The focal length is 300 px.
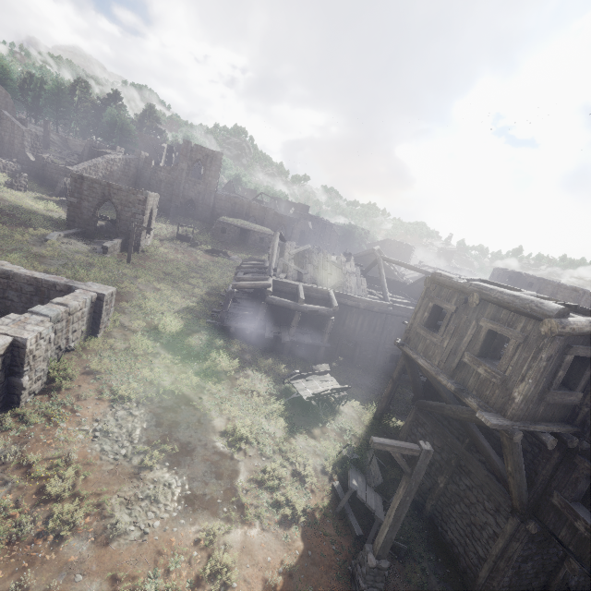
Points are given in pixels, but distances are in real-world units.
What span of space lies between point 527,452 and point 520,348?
3591 mm

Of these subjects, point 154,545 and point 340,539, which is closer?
point 154,545

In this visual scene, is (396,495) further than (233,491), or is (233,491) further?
(233,491)

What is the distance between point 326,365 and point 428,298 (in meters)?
7.92

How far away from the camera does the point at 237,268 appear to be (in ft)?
81.5

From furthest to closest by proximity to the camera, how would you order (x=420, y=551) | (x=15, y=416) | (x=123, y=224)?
(x=123, y=224), (x=420, y=551), (x=15, y=416)

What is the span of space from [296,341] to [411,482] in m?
12.6

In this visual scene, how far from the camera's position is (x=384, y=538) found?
7.74m

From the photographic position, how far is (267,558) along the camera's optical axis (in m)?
8.12

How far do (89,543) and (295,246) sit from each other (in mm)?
20637

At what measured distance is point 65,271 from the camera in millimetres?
18312

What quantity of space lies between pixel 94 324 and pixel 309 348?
44.6ft

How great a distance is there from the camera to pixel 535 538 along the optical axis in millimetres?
8719

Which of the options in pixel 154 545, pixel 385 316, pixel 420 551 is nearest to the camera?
pixel 154 545

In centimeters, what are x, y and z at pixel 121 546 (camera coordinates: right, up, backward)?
(-424, -611, -720)

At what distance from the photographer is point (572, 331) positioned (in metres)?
6.93

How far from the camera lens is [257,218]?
49969 millimetres

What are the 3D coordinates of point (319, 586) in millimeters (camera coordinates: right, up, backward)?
(632, -7818, -7930)

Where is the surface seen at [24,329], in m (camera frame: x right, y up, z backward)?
(-8.54, -1.06, -9.31)

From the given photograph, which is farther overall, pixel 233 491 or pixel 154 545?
pixel 233 491

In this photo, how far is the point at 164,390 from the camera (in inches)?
499

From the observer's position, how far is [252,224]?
1695 inches

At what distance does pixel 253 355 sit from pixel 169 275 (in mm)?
12638
